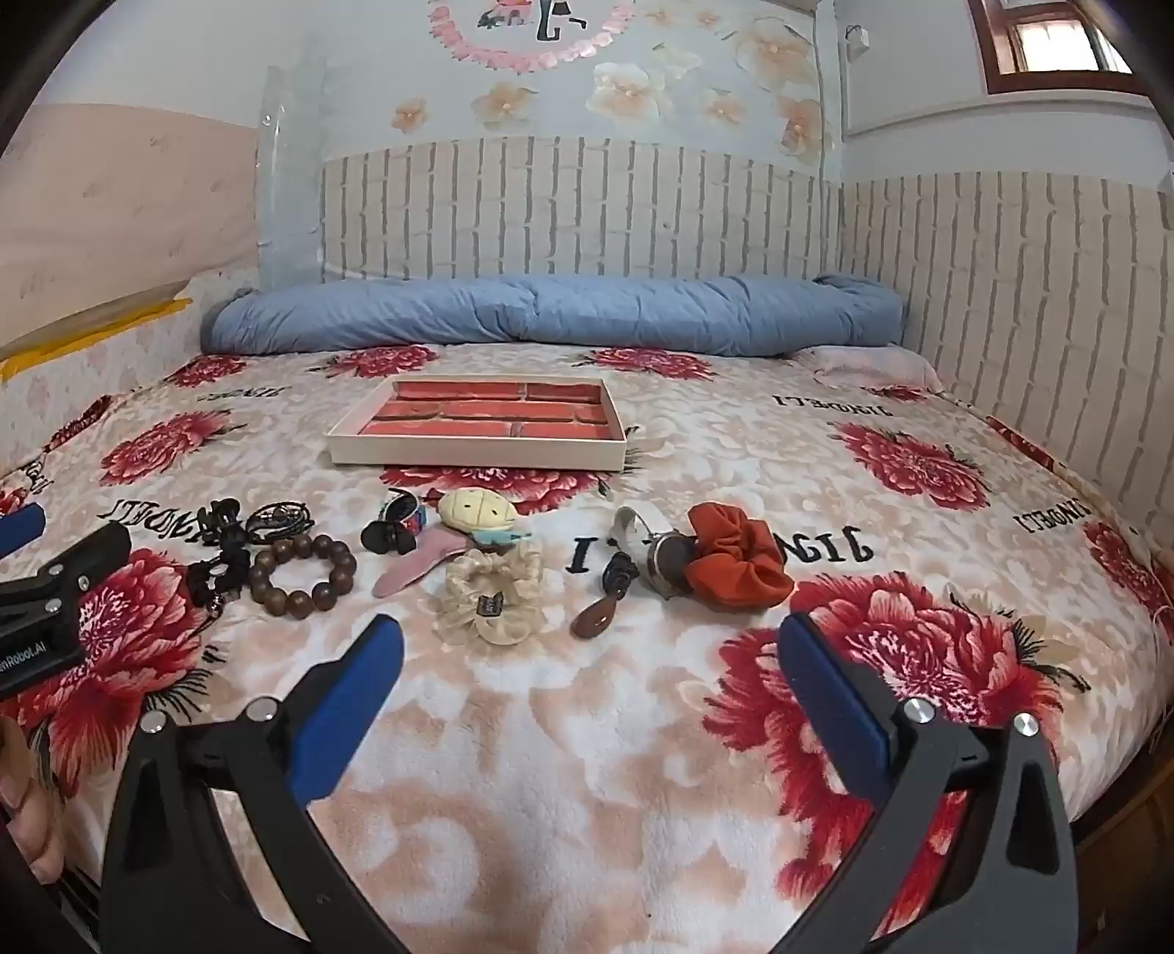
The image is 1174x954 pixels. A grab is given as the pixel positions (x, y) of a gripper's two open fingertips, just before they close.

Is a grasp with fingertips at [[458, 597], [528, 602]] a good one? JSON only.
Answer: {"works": false, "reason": "too_narrow"}

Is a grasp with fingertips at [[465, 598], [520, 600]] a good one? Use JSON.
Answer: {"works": false, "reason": "too_narrow"}

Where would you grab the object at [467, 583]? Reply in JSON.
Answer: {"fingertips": [[430, 597], [558, 601]]}

